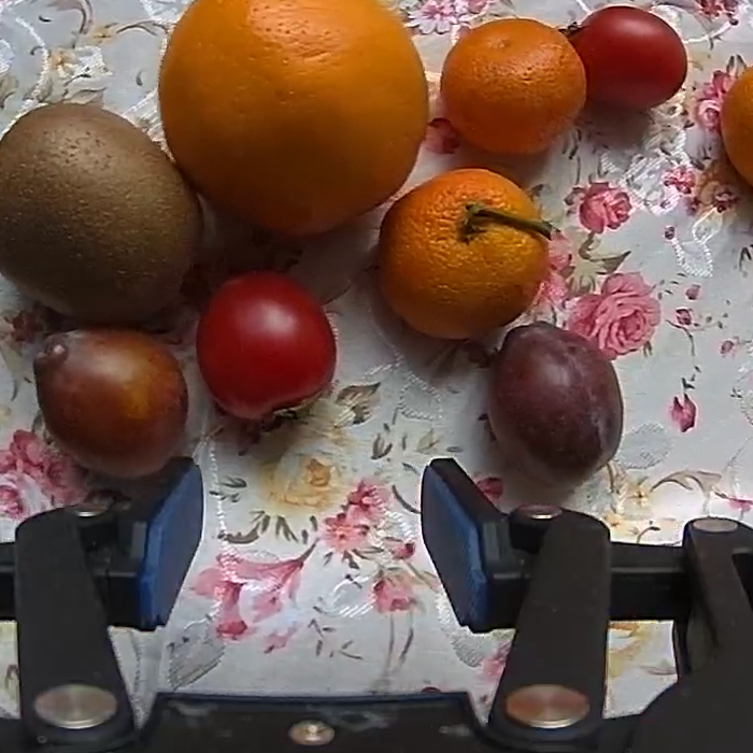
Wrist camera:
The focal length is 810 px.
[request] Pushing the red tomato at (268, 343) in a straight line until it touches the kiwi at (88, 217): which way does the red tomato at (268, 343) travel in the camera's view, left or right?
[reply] left
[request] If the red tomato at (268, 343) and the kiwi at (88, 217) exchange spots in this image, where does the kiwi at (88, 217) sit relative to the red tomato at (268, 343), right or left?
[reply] right
